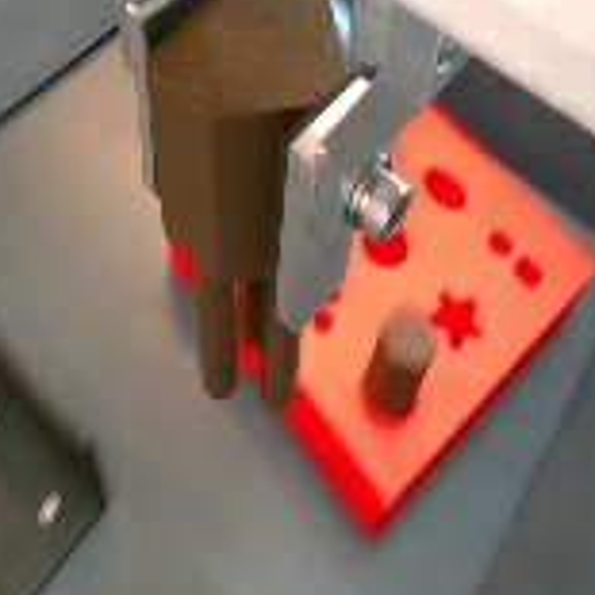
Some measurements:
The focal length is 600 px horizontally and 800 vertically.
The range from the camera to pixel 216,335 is 6.8in.
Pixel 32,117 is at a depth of 21.2in.
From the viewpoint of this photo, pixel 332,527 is 16.0in away.
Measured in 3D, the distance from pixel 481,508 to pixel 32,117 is 17.9in.
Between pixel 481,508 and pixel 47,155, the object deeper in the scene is pixel 47,155.
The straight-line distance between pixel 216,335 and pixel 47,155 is 16.3in.
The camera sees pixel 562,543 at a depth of 15.5in.
